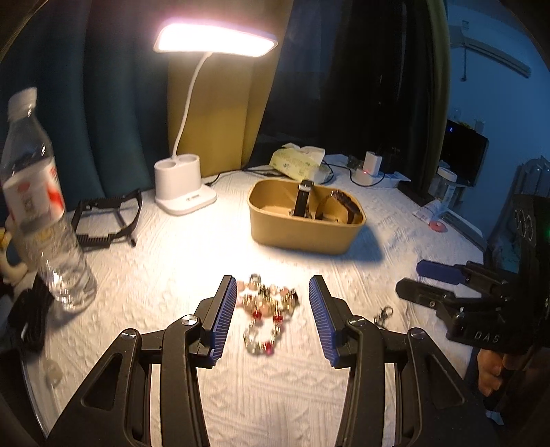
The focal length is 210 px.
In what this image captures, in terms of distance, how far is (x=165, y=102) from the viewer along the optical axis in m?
0.330

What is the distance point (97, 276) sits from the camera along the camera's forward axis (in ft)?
0.626

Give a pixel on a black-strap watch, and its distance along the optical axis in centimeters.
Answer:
(303, 203), 30.3 centimeters

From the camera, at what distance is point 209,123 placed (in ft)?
1.262

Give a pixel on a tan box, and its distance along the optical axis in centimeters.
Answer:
(306, 237), 26.9 centimeters

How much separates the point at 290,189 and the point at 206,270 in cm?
19.5

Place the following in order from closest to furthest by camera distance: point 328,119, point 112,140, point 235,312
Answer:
point 235,312 → point 112,140 → point 328,119

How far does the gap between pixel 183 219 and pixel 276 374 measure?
26.4 centimetres

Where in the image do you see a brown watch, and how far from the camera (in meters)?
[342, 203], 0.280 meters

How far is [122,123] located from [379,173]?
636 millimetres

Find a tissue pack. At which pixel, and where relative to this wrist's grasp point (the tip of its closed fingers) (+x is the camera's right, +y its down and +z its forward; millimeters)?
[299,162], offset (60, -172, 318)

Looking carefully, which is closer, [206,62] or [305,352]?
[305,352]

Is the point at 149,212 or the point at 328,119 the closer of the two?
the point at 149,212

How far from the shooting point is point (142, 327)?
0.158 metres

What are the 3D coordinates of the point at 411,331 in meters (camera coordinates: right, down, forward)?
(0.056, 0.043, 0.064)

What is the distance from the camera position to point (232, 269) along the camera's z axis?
0.245 metres

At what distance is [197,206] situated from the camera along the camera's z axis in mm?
342

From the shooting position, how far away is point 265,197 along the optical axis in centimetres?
35.2

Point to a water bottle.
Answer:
[38,206]

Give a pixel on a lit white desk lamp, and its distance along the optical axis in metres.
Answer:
(184, 193), 0.359 metres

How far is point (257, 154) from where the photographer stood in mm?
582

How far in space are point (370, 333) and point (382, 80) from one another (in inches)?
48.39

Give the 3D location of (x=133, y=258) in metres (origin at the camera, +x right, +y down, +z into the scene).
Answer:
(-0.181, 0.044, 0.230)
